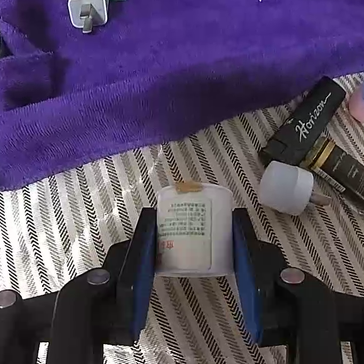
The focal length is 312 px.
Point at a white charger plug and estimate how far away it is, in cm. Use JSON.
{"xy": [88, 5], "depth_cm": 18.7}
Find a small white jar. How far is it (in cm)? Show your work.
Position in the image: (193, 227)
Edges: (157, 229), (232, 229)
Apparent size = 232 - 157 = 75 px
Actual size ≈ 2.5 cm
Distance from the camera = focal length * actual size / apparent size = 312 * 2.5 / 75 = 10.4 cm
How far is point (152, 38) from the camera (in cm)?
20.1
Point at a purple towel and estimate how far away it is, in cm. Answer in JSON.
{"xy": [198, 50], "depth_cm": 19.8}
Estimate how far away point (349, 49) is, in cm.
17.6
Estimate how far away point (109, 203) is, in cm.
14.5
